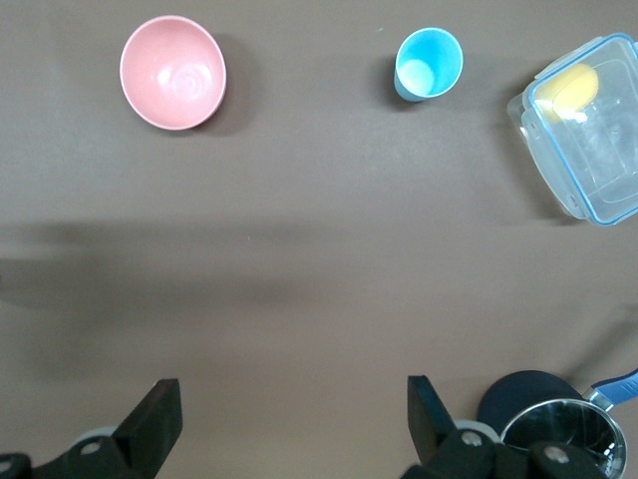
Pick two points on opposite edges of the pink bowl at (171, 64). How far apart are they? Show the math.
Actual size ~ 13.3 cm
Edges: (120, 72), (225, 72)
Apparent size = 225 - 120 = 105 px
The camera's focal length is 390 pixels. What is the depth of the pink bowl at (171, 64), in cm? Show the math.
Depth = focal length * actual size / apparent size = 390 * 13.3 / 105 = 49.4 cm
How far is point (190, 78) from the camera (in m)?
0.51
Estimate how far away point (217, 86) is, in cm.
49.4
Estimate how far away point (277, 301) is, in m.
0.57
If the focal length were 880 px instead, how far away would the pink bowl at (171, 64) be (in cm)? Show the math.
Depth = focal length * actual size / apparent size = 880 * 13.3 / 105 = 111.5 cm
